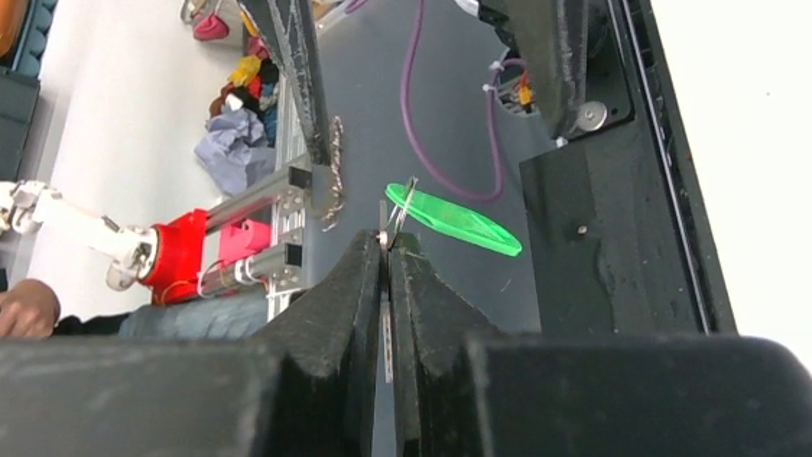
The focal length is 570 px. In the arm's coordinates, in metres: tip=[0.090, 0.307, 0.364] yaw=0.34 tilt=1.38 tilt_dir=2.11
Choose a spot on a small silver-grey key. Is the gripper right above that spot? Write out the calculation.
Small silver-grey key: pixel (386, 239)
Going straight down, the gripper lands at: (771, 356)
Offset right in the image ≈ 0.008 m, after correcting for the viewing angle (in raw pixels, the point is left of the landing spot)
Offset up in the image ≈ -0.003 m
Image right, in the arm's axes = (cos(yaw), sin(yaw)) = (cos(0.34), sin(0.34)) = (0.943, 0.333)
Image up, in the arm's axes = (-sin(yaw), cos(yaw)) = (-0.333, 0.943)
Move = offset right · image right + offset up · image up = 0.008 · (0.943, 0.333) + (-0.003) · (-0.333, 0.943) = (0.009, 0.000) m
Goal = tip + move = (0.090, 0.307) + (0.009, 0.000) = (0.099, 0.307) m
Distance to move = √(0.009² + 0.000²) = 0.009 m
Lined up (within 0.02 m)? 0.009 < 0.02, so yes
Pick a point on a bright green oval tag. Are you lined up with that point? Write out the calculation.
Bright green oval tag: pixel (454, 220)
Going straight down, the gripper lands at: (771, 356)
Offset right in the image ≈ 0.017 m, after correcting for the viewing angle (in raw pixels, the point is left of the landing spot)
Offset up in the image ≈ 0.005 m
Image right, in the arm's axes = (cos(yaw), sin(yaw)) = (cos(0.34), sin(0.34)) = (0.943, 0.333)
Image up, in the arm's axes = (-sin(yaw), cos(yaw)) = (-0.333, 0.943)
Move = offset right · image right + offset up · image up = 0.017 · (0.943, 0.333) + 0.005 · (-0.333, 0.943) = (0.014, 0.010) m
Goal = tip + move = (0.090, 0.307) + (0.014, 0.010) = (0.104, 0.317) m
Distance to move = √(0.014² + 0.010²) = 0.017 m
Lined up (within 0.02 m)? 0.017 < 0.02, so yes
